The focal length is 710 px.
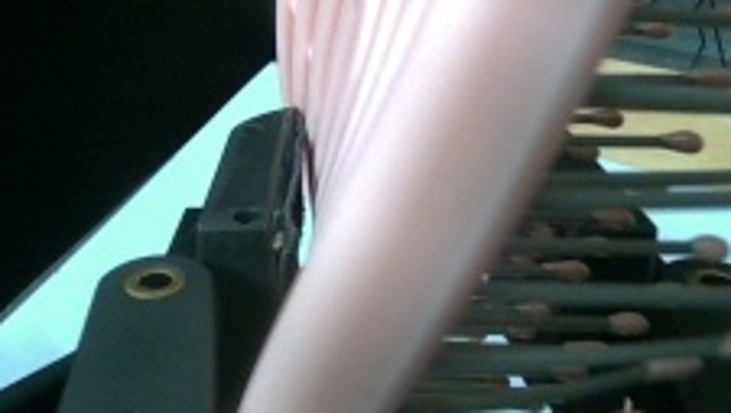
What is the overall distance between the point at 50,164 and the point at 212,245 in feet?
3.772

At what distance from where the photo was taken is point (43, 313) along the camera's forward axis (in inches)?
20.36

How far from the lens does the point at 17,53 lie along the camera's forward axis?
39.90 inches

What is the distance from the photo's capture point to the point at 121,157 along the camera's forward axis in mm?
1204

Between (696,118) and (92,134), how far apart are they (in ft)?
3.203

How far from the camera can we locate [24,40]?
1011 millimetres

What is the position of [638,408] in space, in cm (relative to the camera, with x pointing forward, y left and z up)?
(7.0, -2.6, -1.9)

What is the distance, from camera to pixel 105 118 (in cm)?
115.2

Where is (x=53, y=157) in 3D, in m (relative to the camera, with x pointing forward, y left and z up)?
(1.112, 0.505, 0.078)

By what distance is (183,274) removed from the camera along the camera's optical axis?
7.2 cm

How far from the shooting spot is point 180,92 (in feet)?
4.089

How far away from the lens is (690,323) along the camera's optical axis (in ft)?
0.238

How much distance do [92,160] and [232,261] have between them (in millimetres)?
1178

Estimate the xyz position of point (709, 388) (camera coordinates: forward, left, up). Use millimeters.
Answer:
(64, -29, -15)

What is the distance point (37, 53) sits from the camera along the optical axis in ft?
3.384
